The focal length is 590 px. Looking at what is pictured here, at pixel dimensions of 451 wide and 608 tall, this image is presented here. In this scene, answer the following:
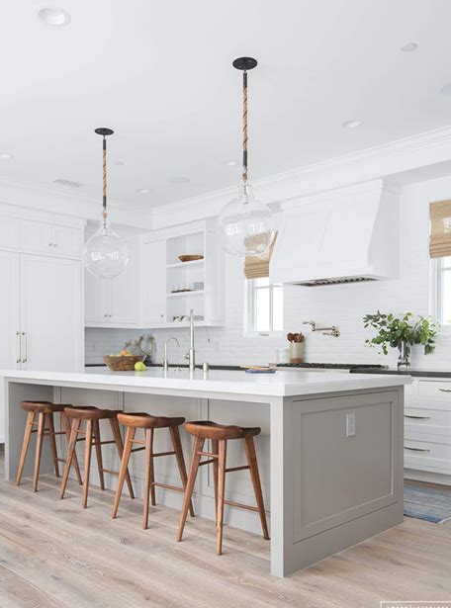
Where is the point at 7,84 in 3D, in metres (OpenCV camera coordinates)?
(-1.47, -1.48, 3.95)

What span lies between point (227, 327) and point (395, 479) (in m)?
3.91

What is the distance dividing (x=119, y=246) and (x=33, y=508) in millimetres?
1951

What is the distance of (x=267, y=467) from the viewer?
3.36 meters

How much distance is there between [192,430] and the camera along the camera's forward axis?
10.5 feet

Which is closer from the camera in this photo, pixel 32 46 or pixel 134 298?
pixel 32 46

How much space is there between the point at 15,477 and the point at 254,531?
7.90 ft

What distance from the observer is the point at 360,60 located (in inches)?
144

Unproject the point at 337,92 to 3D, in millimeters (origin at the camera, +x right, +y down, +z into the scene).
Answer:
(789, -1487, 4120)

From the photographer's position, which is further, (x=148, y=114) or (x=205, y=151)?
(x=205, y=151)

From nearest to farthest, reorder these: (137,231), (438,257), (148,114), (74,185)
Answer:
(148,114)
(438,257)
(74,185)
(137,231)

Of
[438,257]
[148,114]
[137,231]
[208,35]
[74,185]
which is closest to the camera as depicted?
[208,35]

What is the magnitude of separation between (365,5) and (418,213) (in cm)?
276

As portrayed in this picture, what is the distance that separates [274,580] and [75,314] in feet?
15.3

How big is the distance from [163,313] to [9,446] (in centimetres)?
305

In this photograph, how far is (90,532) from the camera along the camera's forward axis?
11.4 feet

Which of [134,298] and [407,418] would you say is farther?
[134,298]

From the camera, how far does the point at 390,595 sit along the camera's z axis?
258 centimetres

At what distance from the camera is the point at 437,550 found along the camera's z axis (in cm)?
314

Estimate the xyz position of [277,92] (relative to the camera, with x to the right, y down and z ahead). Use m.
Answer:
(0.36, -1.48, 4.10)

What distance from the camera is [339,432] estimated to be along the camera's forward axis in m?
3.17

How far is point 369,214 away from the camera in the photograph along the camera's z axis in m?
5.38

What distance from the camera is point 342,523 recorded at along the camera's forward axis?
124 inches
